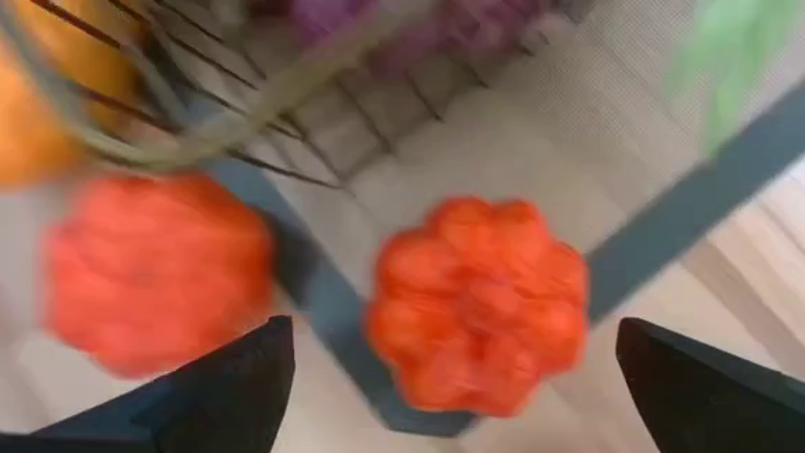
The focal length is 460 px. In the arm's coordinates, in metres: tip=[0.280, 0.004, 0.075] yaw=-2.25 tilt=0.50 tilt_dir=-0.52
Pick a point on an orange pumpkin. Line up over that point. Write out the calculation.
Orange pumpkin: at (476, 304)
Spot straight below the gripper: (461, 331)
Gap right in the image ≈ 0.005 m
Gap up in the image ≈ 0.008 m
Image right, in the arm's axes = (cos(yaw), sin(yaw)) = (cos(-2.25), sin(-2.25)) = (-0.628, -0.778)
Image up, in the arm's axes = (-sin(yaw), cos(yaw)) = (0.778, -0.628)
Move = gap right · image right + gap up · image up = 0.005 · (-0.628, -0.778) + 0.008 · (0.778, -0.628) = (0.003, -0.009) m
Target = tip + move = (0.280, 0.004) + (0.003, -0.009) = (0.283, -0.005) m
Distance to move = √(0.003² + (-0.009)²) = 0.009 m
Already lined up (within 0.02 m)? 0.009 < 0.02, so yes
